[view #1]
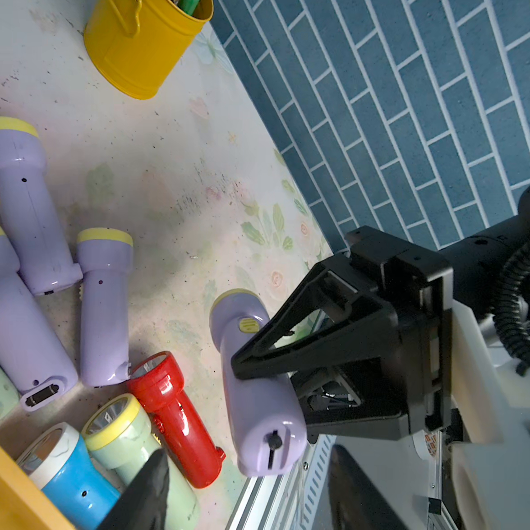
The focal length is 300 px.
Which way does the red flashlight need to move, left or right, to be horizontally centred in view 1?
right
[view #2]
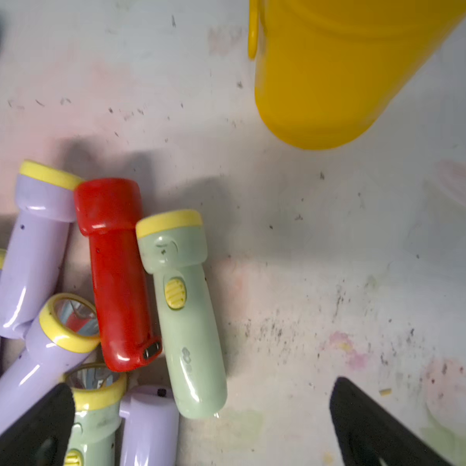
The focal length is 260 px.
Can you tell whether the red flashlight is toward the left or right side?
left
